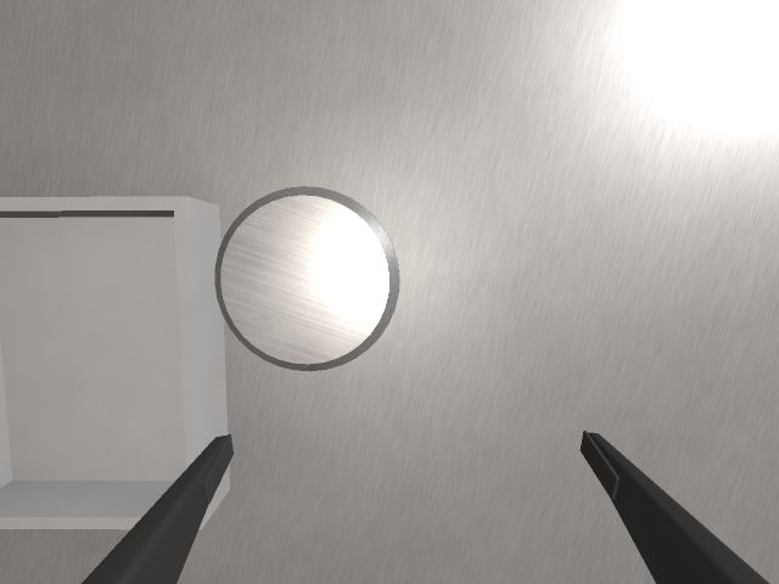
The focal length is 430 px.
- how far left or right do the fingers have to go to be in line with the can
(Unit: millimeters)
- Left 36 millimeters.
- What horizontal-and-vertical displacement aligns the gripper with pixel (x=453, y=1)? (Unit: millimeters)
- Right 37 millimeters, up 154 millimeters.
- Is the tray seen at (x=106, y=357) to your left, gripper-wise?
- Yes.
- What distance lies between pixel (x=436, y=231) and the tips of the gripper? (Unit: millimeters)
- 182 millimeters.
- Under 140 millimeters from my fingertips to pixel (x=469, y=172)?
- No.
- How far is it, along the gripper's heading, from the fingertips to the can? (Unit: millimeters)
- 68 millimeters.
